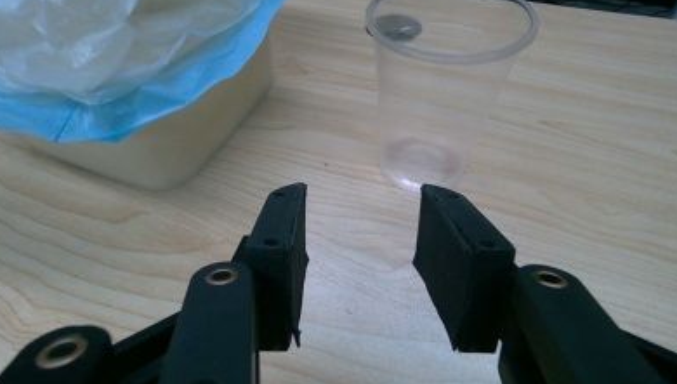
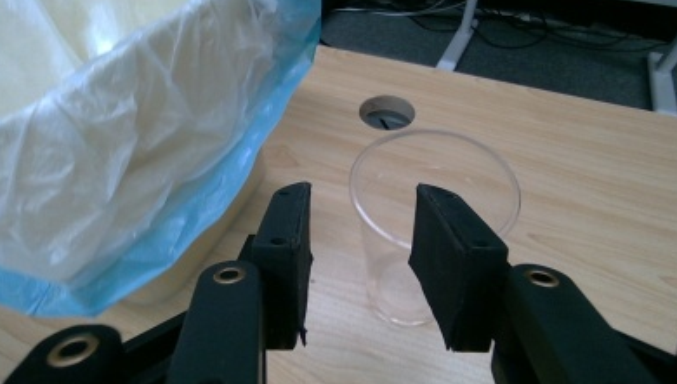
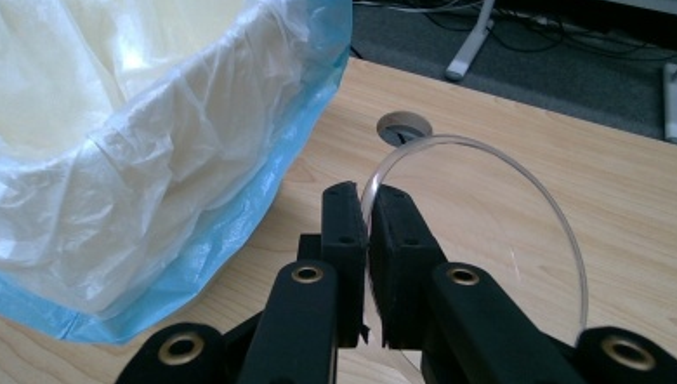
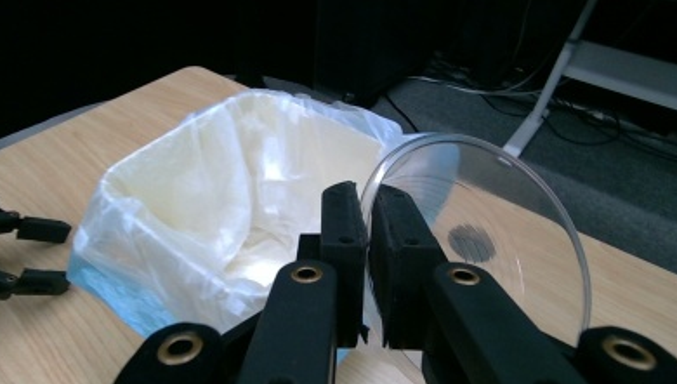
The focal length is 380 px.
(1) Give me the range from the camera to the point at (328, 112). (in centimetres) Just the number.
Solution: 29.6
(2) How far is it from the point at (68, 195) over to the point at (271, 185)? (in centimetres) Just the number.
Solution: 26.8
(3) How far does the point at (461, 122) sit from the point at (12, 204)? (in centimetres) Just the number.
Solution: 161.6
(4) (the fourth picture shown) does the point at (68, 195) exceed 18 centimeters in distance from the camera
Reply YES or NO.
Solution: YES.
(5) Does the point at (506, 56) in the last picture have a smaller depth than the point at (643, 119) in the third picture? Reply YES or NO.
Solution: NO.
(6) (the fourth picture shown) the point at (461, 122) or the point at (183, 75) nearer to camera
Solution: point at (183, 75)
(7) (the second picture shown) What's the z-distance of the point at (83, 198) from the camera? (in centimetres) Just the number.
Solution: 12.8
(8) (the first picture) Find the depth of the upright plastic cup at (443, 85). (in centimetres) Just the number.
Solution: 15.6
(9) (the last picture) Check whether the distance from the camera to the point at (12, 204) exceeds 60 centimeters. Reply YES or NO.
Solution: NO.
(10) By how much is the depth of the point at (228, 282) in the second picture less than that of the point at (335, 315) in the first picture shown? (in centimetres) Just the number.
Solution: 10.8
